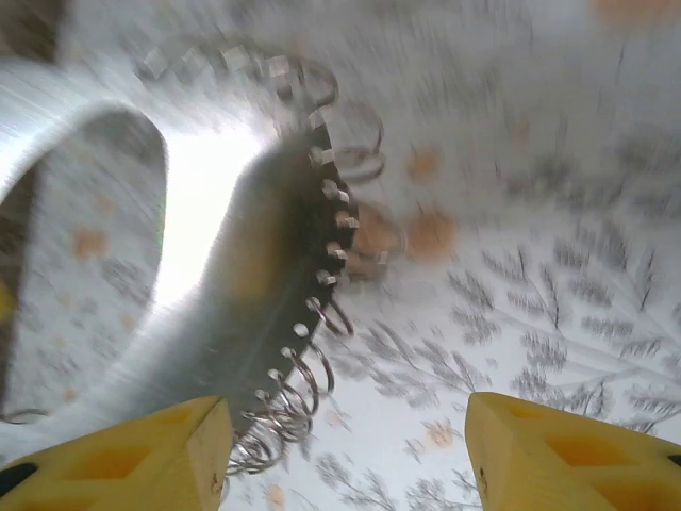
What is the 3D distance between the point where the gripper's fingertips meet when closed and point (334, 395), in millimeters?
150

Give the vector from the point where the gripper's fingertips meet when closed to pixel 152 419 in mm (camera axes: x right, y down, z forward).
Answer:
(-37, -4, -15)

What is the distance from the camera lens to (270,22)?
301mm

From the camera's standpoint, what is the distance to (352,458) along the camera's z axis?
0.23 m

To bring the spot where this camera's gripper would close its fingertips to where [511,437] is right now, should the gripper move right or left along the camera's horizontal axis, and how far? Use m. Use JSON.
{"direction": "right", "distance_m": 0.027}

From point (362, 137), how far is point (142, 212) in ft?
0.79

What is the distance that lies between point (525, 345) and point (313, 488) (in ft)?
0.48

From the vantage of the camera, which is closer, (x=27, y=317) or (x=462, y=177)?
(x=462, y=177)

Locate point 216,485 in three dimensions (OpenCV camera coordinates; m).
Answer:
(-0.026, 0.047, 0.085)

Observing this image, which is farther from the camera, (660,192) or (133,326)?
(133,326)

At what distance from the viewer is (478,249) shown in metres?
0.20

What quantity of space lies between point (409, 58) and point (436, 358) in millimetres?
162

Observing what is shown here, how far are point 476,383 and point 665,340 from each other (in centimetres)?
7.6

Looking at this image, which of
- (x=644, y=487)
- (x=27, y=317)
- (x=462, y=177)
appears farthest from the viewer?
(x=27, y=317)

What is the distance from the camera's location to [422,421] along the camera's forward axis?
0.20 metres

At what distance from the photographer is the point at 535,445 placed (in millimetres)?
66

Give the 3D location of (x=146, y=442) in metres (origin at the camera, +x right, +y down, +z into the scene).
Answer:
(-0.034, 0.032, 0.070)

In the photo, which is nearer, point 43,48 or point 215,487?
point 215,487

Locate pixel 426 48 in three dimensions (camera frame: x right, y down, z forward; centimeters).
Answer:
(4.5, -11.2, 22.4)

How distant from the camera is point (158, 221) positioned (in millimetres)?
362

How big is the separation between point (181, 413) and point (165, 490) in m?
0.02

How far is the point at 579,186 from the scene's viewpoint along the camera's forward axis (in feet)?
0.57

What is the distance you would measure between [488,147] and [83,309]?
1.392 ft

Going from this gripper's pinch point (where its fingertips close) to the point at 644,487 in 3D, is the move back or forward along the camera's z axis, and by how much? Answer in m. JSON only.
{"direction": "back", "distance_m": 0.036}

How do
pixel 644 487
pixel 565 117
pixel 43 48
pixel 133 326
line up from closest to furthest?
pixel 644 487
pixel 565 117
pixel 133 326
pixel 43 48

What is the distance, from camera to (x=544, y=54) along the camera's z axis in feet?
0.62

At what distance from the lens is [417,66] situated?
0.23 meters
